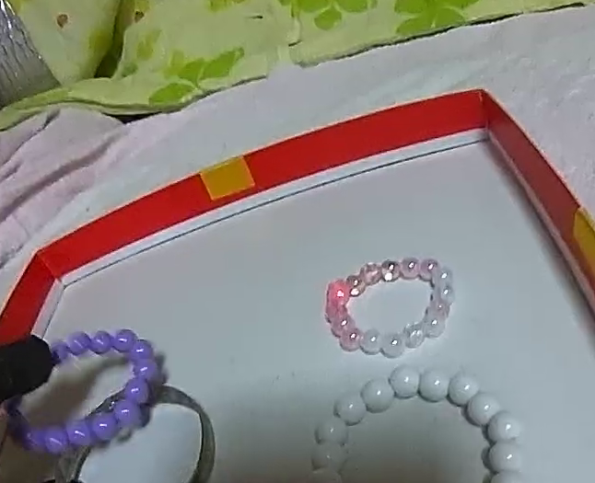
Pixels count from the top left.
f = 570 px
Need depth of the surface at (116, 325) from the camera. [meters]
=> 0.263
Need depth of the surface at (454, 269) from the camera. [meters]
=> 0.207
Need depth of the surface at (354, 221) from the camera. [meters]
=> 0.253
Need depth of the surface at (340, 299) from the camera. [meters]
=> 0.210
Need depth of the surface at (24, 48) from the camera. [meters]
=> 0.863
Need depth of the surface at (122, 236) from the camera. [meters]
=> 0.313
